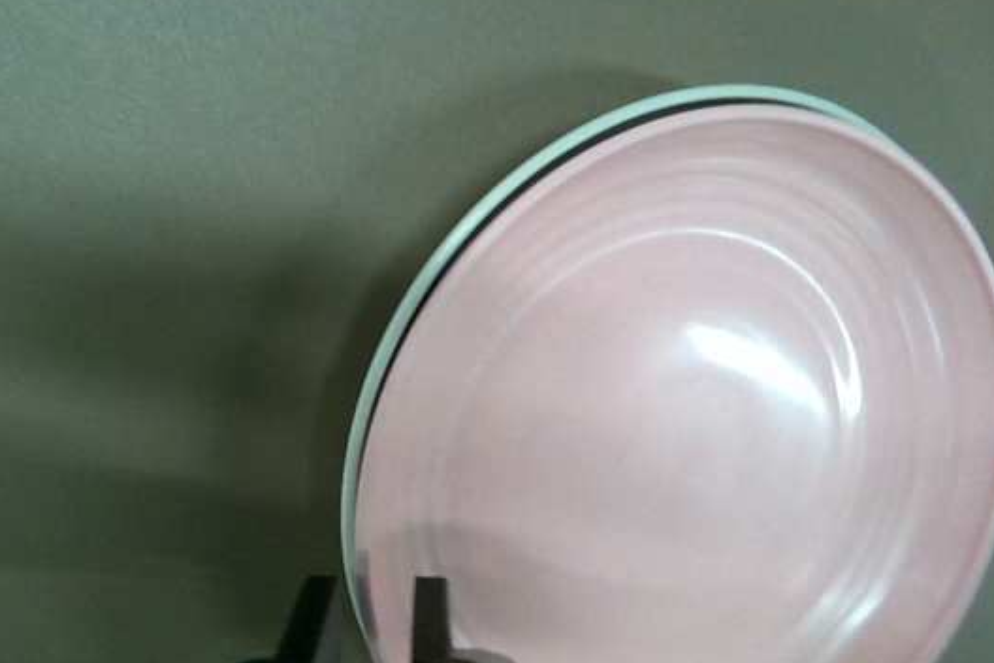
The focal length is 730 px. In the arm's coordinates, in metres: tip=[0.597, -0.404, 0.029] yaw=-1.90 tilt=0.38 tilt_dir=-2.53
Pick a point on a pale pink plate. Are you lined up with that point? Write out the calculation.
Pale pink plate: at (686, 413)
Going straight down, the gripper lands at: (363, 589)
Error right in the picture ~ 0.092 m
Error up in the picture ~ 0.031 m
Picture right, in the arm's axes = (cos(yaw), sin(yaw)) = (cos(-1.90), sin(-1.90)) = (-0.323, -0.946)
Picture up, in the arm's axes = (-sin(yaw), cos(yaw)) = (0.946, -0.323)
Move = error right * picture right + error up * picture up = 0.092 * (-0.323, -0.946) + 0.031 * (0.946, -0.323) = (0.000, -0.097) m
New position = tip + move = (0.597, -0.404) + (0.000, -0.097) = (0.597, -0.501) m
Distance to move = sqrt(0.000**2 + (-0.097)**2) = 0.097 m
Lined up (within 0.02 m)? 0.097 >= 0.02, so no
